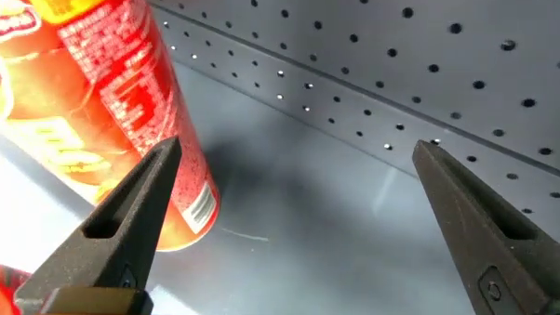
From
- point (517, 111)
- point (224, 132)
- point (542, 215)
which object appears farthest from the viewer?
point (224, 132)

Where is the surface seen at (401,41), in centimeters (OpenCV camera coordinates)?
(7.0, -6.7, 17.5)

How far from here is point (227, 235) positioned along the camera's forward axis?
8.89 inches

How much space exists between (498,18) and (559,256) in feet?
0.40

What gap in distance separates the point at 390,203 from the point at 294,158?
0.09 m

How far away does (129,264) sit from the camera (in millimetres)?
77

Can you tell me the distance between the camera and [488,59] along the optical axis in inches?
6.18

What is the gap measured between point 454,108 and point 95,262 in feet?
0.66

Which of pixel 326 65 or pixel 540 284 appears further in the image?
pixel 326 65

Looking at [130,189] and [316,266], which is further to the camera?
[316,266]

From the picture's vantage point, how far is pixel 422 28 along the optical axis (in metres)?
0.16

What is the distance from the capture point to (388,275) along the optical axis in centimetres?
21.1

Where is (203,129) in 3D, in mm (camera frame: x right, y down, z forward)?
(-71, -26, 279)

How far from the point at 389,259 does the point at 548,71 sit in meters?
0.14

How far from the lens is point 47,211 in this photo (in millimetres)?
232

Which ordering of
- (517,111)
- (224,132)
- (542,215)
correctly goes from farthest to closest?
(224,132), (542,215), (517,111)

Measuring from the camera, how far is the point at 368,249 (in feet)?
0.73

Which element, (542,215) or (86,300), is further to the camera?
(542,215)

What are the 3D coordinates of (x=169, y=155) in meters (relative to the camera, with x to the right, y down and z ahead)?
(-0.039, -0.001, 0.108)

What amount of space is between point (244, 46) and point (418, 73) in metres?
0.14

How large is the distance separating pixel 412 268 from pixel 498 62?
0.462ft

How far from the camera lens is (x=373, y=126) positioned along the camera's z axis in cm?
23.5

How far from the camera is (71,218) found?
0.751 ft
